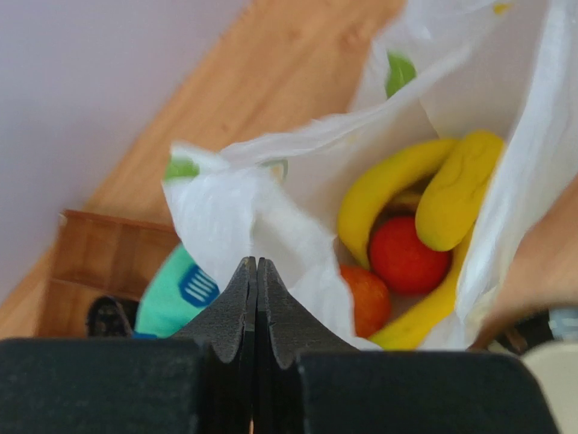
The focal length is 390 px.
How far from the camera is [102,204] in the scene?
0.519m

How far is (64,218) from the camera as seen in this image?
0.481 meters

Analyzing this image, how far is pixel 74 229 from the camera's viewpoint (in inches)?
19.46

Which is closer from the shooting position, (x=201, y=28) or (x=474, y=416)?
(x=474, y=416)

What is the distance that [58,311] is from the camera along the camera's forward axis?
1.534 feet

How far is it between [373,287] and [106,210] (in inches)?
14.37

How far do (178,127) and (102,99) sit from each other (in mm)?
102

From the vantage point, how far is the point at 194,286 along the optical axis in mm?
419

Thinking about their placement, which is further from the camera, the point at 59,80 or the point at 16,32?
the point at 59,80

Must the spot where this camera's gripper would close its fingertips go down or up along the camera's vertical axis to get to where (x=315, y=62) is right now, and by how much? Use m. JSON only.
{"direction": "up", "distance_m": 0.214}

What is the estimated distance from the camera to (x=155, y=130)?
1.719 ft

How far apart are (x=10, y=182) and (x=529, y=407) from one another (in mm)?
520

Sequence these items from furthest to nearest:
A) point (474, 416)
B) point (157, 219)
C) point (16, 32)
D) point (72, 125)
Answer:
point (157, 219) → point (72, 125) → point (16, 32) → point (474, 416)

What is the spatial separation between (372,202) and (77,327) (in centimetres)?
39.2

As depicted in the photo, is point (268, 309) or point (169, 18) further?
point (169, 18)

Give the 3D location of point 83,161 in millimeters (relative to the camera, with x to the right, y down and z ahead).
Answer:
(-264, -72, 483)

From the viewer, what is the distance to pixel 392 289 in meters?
0.397

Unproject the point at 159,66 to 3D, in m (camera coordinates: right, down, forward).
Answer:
(-0.164, -0.191, 0.486)

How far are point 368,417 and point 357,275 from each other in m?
0.358

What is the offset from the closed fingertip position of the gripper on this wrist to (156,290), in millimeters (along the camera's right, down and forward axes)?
(-129, 59, 259)

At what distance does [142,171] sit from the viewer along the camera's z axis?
1.694 ft

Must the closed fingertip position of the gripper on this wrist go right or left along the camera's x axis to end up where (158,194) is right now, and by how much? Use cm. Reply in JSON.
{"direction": "left", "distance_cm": 16.1}

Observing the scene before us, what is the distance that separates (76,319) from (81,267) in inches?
2.70

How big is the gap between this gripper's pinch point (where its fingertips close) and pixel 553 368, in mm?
368

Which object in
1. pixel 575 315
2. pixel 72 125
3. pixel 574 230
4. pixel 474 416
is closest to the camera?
pixel 474 416

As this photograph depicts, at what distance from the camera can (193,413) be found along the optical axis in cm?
3.2

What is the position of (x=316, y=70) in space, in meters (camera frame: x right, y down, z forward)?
(0.033, -0.182, 0.493)
